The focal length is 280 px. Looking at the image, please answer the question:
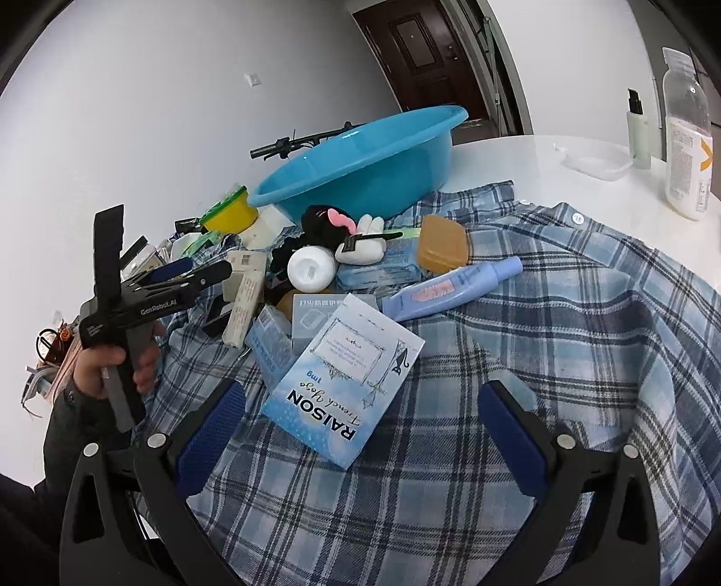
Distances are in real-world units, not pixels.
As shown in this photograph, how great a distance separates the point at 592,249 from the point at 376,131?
44.9 cm

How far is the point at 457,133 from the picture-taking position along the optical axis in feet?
9.908

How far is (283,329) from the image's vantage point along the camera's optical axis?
20.7 centimetres

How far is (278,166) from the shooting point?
1.247m

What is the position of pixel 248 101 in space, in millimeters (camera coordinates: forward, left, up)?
(1035, 551, 1001)

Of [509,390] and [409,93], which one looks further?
[409,93]

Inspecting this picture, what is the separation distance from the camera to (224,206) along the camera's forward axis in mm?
577

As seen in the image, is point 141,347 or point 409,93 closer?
point 141,347

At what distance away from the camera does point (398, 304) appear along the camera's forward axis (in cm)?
20.3

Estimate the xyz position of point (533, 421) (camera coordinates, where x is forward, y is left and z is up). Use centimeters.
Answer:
(6.8, -5.4, -3.7)

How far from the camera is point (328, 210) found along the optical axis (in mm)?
235

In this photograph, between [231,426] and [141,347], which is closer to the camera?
[231,426]

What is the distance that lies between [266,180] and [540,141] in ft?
1.622

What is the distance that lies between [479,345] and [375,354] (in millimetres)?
65

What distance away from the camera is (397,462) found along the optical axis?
12.8 centimetres

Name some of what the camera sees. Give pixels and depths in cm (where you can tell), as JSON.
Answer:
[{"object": "clear lid", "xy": [595, 158]}, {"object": "orange soap box", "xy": [442, 244], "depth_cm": 21.7}, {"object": "blue RAISON box", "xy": [347, 379], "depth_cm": 14.2}, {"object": "blue tube", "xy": [451, 289], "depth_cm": 19.0}, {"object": "plaid shirt", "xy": [541, 361], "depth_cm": 13.7}]

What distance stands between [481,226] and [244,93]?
1418mm

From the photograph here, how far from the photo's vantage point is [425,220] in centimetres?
23.7
